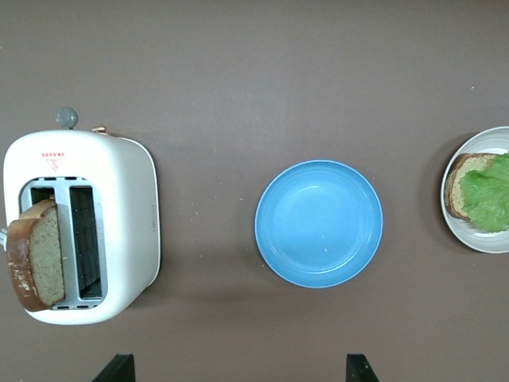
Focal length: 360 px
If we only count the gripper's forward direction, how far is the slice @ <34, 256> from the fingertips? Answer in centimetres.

18.5 cm.

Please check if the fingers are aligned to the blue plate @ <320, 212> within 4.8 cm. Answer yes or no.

No.

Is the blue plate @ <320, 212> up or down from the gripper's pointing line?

Up.

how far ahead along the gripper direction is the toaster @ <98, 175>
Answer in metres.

0.234 m.

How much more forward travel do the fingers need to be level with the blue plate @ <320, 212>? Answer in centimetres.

40.6 cm.

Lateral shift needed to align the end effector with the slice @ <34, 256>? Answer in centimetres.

Left 21.5 cm.

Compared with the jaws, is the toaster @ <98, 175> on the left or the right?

Left.

